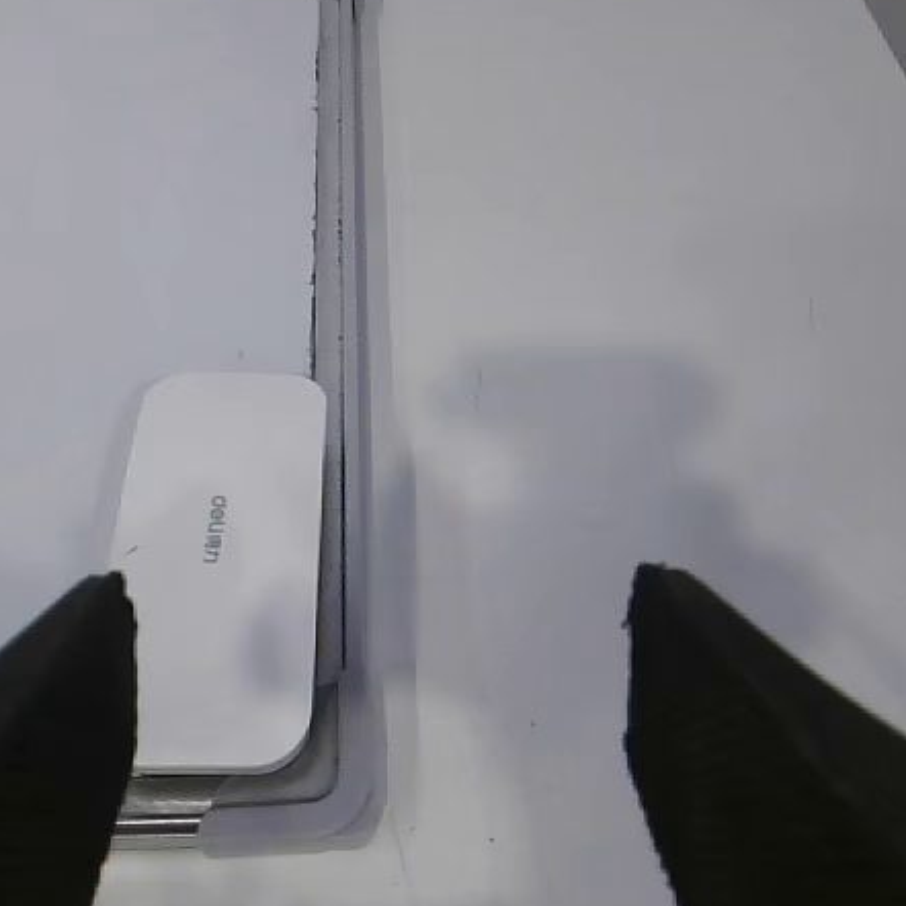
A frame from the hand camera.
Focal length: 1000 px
The eraser left or right of gripper?
left
Would moving the gripper ahead by 0.1 metres leave its fingertips short of the eraser? True or false?
True
